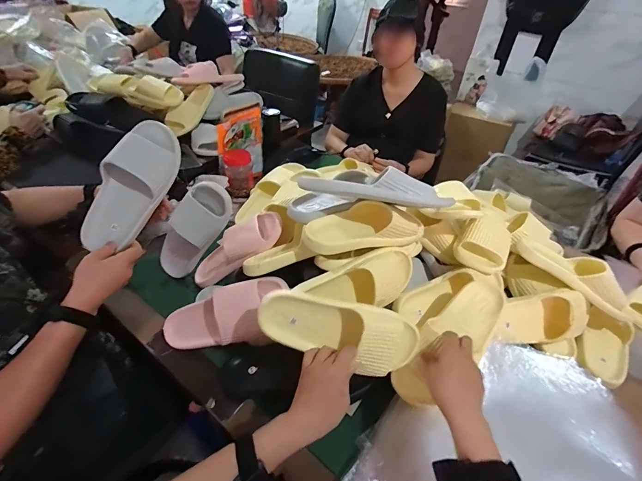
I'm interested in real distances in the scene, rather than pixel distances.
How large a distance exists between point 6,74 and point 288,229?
1.21m

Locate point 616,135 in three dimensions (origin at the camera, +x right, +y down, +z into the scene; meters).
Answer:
(1.481, -0.527, 1.631)

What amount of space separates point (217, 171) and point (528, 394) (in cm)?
96.4

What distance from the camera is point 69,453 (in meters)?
0.57

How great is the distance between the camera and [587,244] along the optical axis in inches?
41.82

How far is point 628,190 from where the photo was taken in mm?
1001

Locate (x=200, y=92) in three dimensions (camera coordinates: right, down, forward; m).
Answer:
(-0.419, -0.513, 1.128)

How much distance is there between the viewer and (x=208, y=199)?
2.248 ft

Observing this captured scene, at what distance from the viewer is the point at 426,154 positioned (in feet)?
4.22

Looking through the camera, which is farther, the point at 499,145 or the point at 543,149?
the point at 499,145

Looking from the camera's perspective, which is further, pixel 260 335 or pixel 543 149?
pixel 543 149

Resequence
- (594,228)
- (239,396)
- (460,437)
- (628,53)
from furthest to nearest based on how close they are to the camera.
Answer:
(628,53) → (594,228) → (239,396) → (460,437)

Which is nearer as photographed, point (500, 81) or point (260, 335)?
point (260, 335)

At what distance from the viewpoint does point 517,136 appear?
2133 mm

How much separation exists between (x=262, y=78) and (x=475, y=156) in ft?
4.48

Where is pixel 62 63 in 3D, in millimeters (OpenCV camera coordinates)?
(-1007, -692, 1268)

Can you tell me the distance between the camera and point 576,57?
70.94 inches

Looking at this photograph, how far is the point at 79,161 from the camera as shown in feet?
3.31

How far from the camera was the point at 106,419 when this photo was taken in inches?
23.67

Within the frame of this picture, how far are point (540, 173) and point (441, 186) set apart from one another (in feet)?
2.46

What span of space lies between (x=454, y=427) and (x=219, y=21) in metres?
1.88

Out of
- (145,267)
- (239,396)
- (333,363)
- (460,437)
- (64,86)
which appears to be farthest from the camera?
(64,86)

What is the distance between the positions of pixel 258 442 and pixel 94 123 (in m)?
1.00
